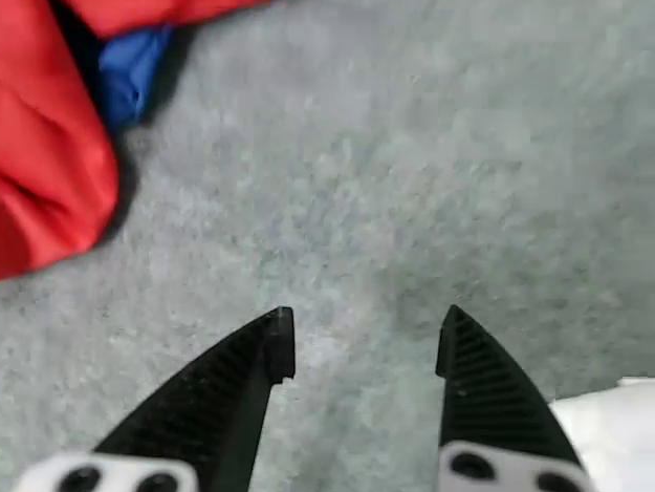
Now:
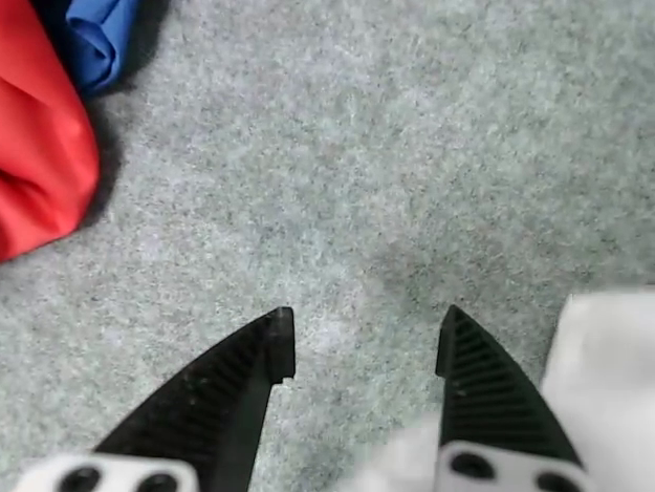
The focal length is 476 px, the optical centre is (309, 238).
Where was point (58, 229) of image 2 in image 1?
[76, 246]
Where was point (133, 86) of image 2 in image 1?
[153, 123]
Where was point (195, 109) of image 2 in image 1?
[207, 144]
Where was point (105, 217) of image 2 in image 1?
[120, 238]
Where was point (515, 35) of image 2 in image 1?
[492, 90]
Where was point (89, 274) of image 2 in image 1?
[102, 290]
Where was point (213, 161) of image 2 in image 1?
[221, 190]
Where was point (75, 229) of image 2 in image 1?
[92, 248]
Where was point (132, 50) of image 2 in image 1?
[153, 94]
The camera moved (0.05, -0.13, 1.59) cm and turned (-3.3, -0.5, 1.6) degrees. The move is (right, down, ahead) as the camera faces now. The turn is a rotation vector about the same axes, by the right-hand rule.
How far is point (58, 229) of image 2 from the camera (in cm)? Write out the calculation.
In image 1: (76, 246)
Lens distortion: small
Corrected for the turn = (76, 246) rotated by (3.3, 0.5, -1.6) degrees = (81, 225)
Shift in x = 81 − 58 = 23 px
Pixels from centre = 81 − 309 = -228 px
Depth = (focal length × move right − pixels from centre × move ahead) ÷ shift = (476 × 0.05 − (-228) × 1.59) ÷ 23 = (23.8 − (-362.52)) ÷ 23 = 386.32 ÷ 23 = 16.8 cm
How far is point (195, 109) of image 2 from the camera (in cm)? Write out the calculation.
In image 1: (207, 144)
Lens distortion: small
Corrected for the turn = (207, 144) rotated by (3.3, 0.5, -1.6) degrees = (207, 118)
Shift in x = 207 − 195 = 12 px
Pixels from centre = 207 − 309 = -102 px
Depth = (focal length × move right − pixels from centre × move ahead) ÷ shift = (476 × 0.05 − (-102) × 1.59) ÷ 12 = (23.8 − (-162.18)) ÷ 12 = 185.98 ÷ 12 = 15.5 cm
